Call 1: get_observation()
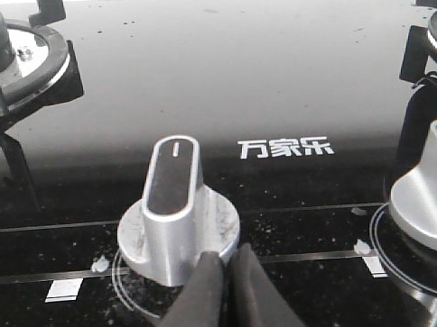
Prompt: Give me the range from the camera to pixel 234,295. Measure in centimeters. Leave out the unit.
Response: 9.8

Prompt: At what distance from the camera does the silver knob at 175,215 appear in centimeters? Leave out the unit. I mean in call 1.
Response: 12.8

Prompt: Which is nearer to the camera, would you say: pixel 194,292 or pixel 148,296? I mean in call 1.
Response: pixel 194,292

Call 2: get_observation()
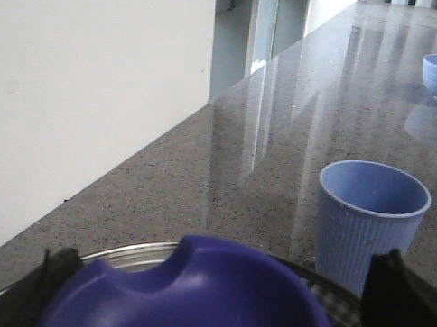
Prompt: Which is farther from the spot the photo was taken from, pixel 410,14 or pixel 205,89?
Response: pixel 410,14

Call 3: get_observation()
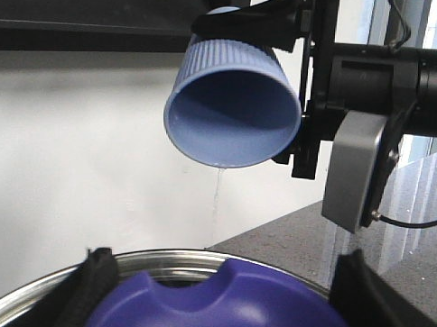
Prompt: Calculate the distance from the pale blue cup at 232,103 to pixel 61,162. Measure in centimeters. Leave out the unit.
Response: 24.1

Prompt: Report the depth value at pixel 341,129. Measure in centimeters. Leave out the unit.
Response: 23.4

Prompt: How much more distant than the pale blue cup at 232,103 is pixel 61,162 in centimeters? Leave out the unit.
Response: 16.2

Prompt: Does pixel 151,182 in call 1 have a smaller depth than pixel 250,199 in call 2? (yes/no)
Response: Yes

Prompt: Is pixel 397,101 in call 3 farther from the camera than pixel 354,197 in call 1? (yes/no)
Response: Yes

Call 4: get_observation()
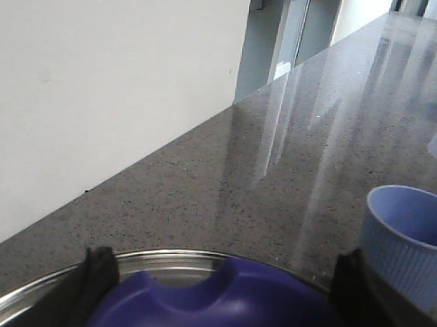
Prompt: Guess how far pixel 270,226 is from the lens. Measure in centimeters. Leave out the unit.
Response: 46.8

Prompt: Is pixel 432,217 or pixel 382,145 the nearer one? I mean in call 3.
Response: pixel 382,145

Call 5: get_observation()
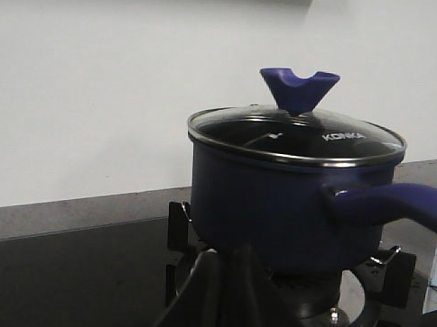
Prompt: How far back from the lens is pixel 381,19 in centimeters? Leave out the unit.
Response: 68.2

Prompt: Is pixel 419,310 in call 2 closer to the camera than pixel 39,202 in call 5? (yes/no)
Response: Yes

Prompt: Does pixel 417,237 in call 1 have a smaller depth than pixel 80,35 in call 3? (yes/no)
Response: Yes

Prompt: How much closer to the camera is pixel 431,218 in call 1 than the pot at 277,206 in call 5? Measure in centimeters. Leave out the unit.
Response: 14.6

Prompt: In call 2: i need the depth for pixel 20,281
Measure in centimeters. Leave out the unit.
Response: 9.2

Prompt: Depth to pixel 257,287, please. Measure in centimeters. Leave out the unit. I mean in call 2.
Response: 10.6

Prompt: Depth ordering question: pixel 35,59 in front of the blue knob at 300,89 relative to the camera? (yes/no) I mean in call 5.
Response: No

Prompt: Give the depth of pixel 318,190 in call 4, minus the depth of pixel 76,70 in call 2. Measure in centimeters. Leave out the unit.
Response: 11.6

